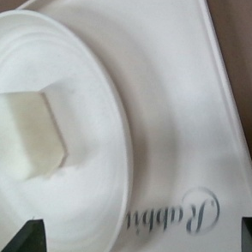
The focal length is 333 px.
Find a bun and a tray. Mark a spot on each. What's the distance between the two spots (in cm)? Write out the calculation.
Bun: at (28, 135), depth ≈ 22.4 cm
Tray: at (181, 86), depth ≈ 20.1 cm
Gap across the image ≈ 10.8 cm
Depth gap = 22.4 − 20.1 = 2.3 cm
Distance = √(gap across the image² + depth gap²) = √(10.8² + 2.3²) = 11.0 cm
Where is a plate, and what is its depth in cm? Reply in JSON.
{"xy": [87, 119], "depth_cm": 24.1}
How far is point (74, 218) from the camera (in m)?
0.259
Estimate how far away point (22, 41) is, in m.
0.253
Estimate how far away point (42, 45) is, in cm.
25.4
